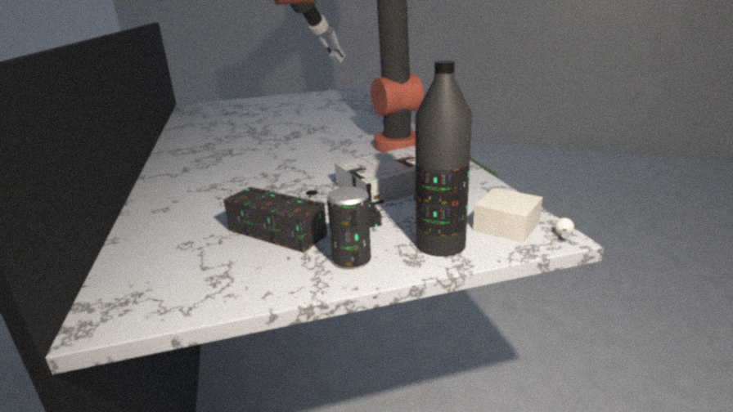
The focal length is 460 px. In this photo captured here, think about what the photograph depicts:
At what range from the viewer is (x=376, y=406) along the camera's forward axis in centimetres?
146.1

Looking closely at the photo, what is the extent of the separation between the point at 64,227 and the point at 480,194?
0.78 meters

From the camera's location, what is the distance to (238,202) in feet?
2.82

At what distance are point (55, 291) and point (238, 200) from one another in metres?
0.32

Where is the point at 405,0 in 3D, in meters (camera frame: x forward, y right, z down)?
(1.188, 0.100, -0.529)

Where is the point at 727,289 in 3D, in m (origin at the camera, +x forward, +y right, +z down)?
(1.926, 1.505, 0.349)

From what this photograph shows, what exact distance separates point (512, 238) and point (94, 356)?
0.67 meters

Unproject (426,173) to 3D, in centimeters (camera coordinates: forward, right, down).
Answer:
(72.9, 9.5, -5.1)

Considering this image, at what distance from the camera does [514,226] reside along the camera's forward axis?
2.649ft

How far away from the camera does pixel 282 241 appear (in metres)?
0.83

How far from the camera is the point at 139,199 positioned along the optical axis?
1072mm

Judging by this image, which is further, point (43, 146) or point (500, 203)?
point (500, 203)

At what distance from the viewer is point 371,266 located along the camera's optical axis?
0.76 metres

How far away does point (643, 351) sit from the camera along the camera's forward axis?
1628mm

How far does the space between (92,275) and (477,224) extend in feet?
2.21

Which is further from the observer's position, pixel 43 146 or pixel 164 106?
pixel 164 106

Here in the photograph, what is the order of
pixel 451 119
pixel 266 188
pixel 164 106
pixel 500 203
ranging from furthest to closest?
pixel 164 106, pixel 266 188, pixel 500 203, pixel 451 119

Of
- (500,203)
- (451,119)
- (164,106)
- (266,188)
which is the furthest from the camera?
(164,106)

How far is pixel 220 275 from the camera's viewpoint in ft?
2.49

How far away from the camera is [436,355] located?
5.435ft

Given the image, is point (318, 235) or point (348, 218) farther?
point (318, 235)

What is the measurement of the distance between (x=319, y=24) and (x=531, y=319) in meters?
1.34

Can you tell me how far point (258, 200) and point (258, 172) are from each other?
36.7 cm
